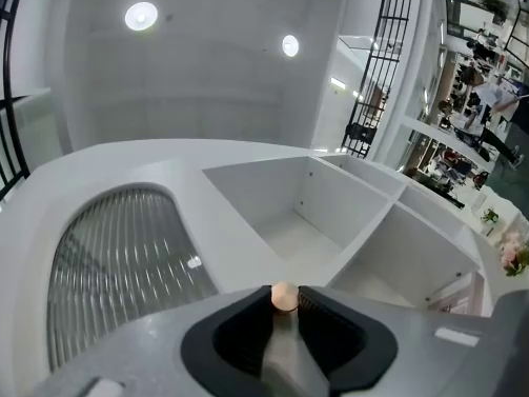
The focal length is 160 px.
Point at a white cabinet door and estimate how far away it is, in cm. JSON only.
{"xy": [224, 244], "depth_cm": 15.7}
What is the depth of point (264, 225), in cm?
56.6
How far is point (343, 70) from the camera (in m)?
4.22
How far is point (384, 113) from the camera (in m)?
3.27
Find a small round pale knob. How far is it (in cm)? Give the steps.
Location: (285, 294)
Endpoints: (285, 281), (285, 312)
Size in the image = 312 - 281 = 31 px
True size ~ 1.9 cm
Depth = focal length * true size / size in the image = 160 * 1.9 / 31 = 9.8 cm
